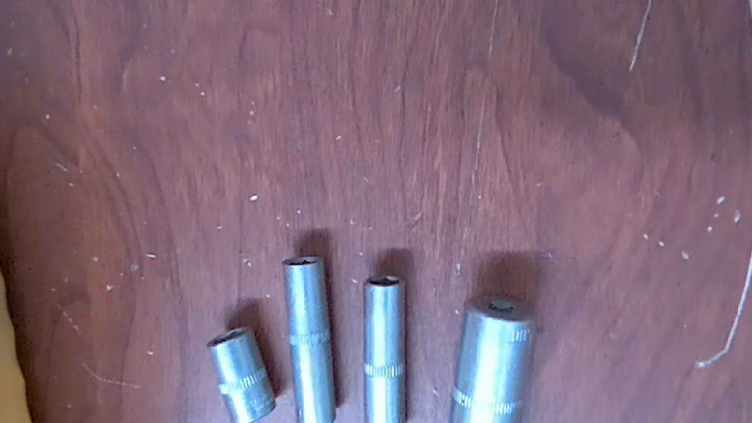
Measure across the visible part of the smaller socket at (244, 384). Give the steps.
Real size ≈ 2.5 cm
Endpoints: (226, 332), (256, 420)
Apparent size = √((256 - 226)² + (420 - 332)²) = 93 px
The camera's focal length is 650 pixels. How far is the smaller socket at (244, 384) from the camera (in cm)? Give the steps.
Distance = focal length · real size / apparent size = 650 · 2.5 / 93 = 17.5 cm
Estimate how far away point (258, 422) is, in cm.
20.2
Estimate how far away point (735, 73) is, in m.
0.168
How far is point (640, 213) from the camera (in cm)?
17.7
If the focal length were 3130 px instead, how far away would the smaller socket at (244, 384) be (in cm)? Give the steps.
Distance = focal length · real size / apparent size = 3130 · 2.5 / 93 = 84.1 cm
